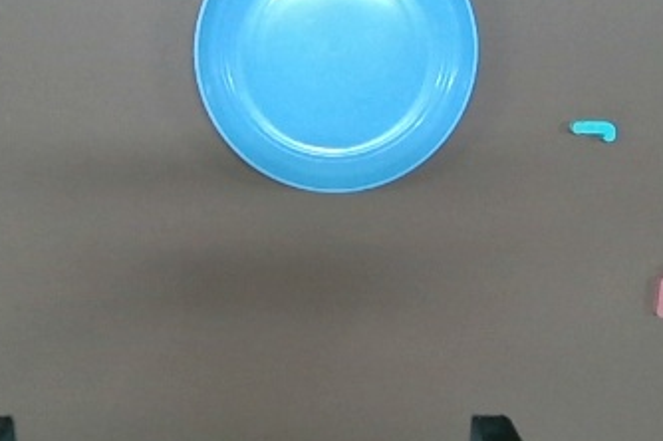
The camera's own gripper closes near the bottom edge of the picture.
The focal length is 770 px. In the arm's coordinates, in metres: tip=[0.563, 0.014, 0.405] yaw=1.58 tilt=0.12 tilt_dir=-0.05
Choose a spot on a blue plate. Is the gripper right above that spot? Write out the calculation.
Blue plate: at (334, 32)
Spot straight below the gripper: (283, 113)
Gap right in the image ≈ 0.037 m
Gap up in the image ≈ 0.058 m
Image right, in the arm's axes = (cos(yaw), sin(yaw)) = (cos(1.58), sin(1.58)) = (-0.009, 1.000)
Image up, in the arm's axes = (-sin(yaw), cos(yaw)) = (-1.000, -0.009)
Move = gap right · image right + gap up · image up = 0.037 · (-0.009, 1.000) + 0.058 · (-1.000, -0.009) = (-0.058, 0.036) m
Target = tip + move = (0.563, 0.014) + (-0.058, 0.036) = (0.505, 0.050) m
Length of the move = √((-0.058)² + 0.036²) = 0.068 m
Lined up (within 0.02 m)? 0.068 ≥ 0.02, so no
